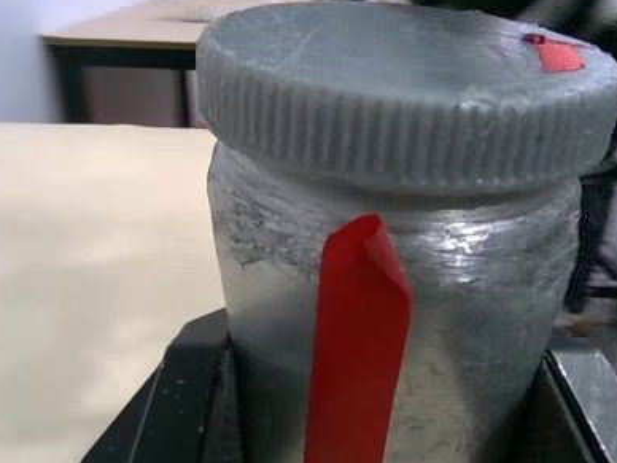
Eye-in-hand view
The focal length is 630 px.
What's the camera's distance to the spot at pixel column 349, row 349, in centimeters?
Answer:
6.3
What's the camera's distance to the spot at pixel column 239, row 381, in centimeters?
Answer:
7.8
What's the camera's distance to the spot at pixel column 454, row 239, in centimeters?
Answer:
6.1
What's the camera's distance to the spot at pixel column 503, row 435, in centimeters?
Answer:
7.3
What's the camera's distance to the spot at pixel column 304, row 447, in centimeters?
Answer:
7.2
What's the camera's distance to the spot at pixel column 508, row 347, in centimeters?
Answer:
6.6
